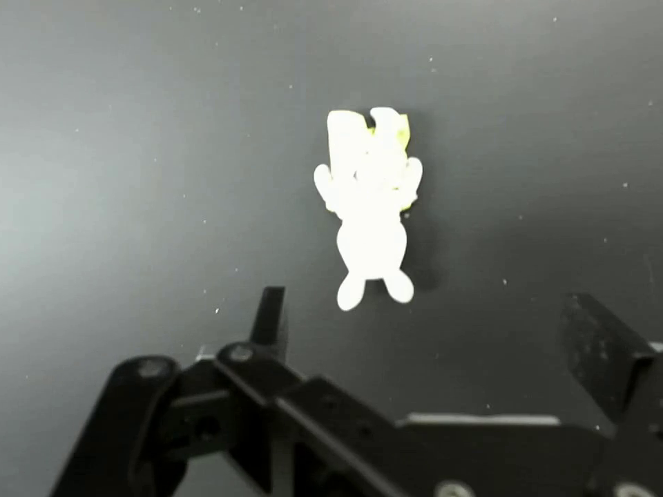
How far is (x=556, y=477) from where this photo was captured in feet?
0.272

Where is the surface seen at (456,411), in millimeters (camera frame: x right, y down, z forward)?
(69, 91, 280)

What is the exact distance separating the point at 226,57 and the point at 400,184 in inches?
4.28

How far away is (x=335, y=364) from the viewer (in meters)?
0.286

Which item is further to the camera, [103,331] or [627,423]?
[103,331]

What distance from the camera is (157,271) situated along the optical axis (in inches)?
11.54

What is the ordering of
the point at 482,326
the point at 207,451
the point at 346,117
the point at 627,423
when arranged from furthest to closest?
1. the point at 482,326
2. the point at 346,117
3. the point at 207,451
4. the point at 627,423

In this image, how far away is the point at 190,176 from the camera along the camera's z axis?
0.904 ft

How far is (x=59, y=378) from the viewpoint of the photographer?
1.067ft

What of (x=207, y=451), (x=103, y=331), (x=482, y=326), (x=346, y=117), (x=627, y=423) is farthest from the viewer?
(x=103, y=331)

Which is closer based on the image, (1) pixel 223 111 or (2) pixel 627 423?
(2) pixel 627 423

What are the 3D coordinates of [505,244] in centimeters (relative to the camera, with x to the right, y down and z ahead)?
(8.7, -0.2, 25.3)

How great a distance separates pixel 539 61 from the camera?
0.233 m

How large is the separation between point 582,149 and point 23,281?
0.323m

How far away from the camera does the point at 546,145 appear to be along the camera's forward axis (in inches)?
9.46

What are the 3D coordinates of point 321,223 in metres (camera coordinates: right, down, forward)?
(-0.005, -0.013, 0.268)

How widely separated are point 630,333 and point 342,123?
158 mm

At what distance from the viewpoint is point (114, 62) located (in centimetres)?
26.7

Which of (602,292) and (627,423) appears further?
(602,292)

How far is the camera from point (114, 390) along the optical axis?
10.0 centimetres

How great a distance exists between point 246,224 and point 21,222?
0.140 meters

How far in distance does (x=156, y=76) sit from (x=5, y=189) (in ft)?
0.391

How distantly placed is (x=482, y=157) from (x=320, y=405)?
18.7 centimetres
